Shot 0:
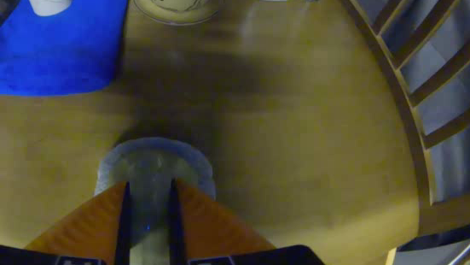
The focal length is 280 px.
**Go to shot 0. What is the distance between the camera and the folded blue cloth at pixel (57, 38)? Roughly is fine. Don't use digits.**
Twenty centimetres

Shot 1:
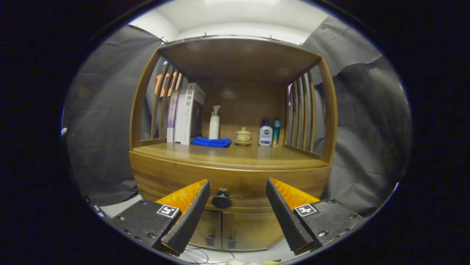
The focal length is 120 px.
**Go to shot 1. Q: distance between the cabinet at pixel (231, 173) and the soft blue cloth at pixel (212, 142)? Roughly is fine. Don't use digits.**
Twenty-four centimetres

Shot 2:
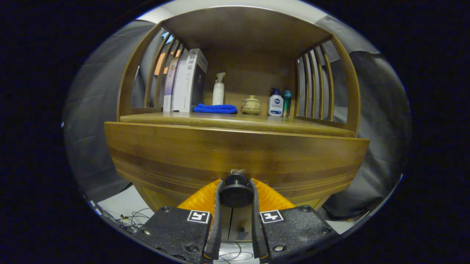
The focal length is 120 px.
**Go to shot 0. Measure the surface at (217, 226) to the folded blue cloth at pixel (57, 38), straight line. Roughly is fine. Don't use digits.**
Twenty-three centimetres

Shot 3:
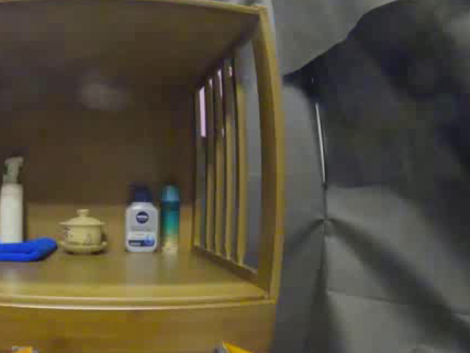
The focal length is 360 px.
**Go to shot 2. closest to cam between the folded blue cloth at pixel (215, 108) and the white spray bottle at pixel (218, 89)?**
The folded blue cloth

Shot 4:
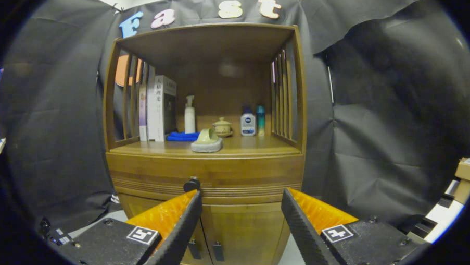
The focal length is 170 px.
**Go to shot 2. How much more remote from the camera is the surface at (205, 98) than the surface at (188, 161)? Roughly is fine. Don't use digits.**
Thirty-four centimetres

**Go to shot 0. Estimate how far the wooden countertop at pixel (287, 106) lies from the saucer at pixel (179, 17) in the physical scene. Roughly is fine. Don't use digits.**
Fourteen centimetres

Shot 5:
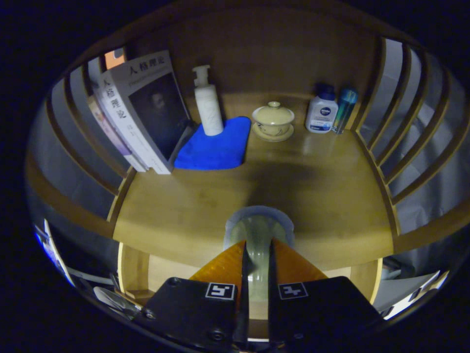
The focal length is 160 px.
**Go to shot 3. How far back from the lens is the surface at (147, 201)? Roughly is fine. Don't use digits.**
Sixty-six centimetres

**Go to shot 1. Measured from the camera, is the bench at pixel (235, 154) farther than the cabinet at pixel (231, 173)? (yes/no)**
Yes

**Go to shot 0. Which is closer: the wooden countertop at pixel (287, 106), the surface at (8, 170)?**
The surface at (8, 170)

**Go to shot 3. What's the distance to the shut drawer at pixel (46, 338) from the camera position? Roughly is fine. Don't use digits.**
Twenty-eight centimetres

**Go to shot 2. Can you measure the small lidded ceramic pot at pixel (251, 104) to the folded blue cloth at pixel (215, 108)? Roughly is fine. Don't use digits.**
Fifteen centimetres

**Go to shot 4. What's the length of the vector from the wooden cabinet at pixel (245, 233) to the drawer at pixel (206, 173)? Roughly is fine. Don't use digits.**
Twenty-six centimetres

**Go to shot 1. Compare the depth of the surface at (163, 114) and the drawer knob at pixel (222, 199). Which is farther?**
The surface at (163, 114)

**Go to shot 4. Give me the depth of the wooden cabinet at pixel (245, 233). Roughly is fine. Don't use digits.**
Forty-four centimetres

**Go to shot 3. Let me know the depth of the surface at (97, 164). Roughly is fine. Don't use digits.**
Sixty-seven centimetres

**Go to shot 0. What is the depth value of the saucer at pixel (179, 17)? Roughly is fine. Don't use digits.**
Twenty-four centimetres

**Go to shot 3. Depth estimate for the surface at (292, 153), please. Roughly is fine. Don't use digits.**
One hundred ten centimetres

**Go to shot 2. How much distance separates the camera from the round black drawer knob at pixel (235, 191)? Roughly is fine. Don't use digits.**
Twelve centimetres

